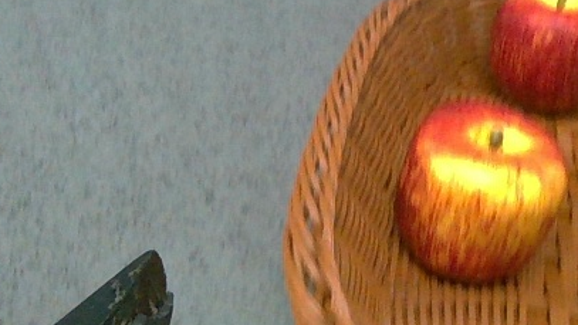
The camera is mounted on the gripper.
[request] Measure the sideways offset of the apple located at column 482, row 180 from the jaws.
A. 4.4 cm to the left B. 4.4 cm to the right
[reply] B
[request] How far in the gripper's pointing direction does the apple located at column 482, row 180 lie beyond the fingertips?
A. 10.0 cm B. 22.0 cm
[reply] A
